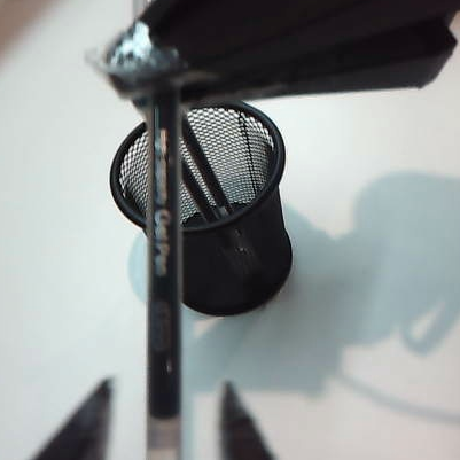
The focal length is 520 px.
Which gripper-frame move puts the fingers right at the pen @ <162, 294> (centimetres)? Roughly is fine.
0 left, then 0 up, then 3 forward
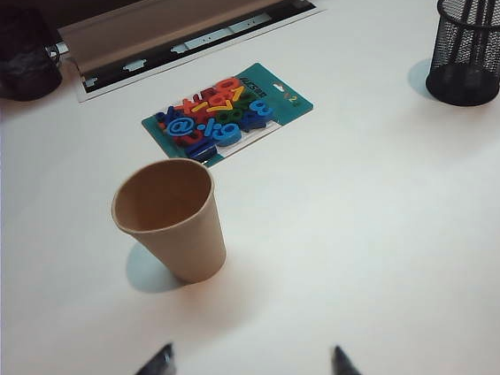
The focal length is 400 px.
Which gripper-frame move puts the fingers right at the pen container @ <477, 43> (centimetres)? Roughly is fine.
19 right, then 2 up, then 37 forward
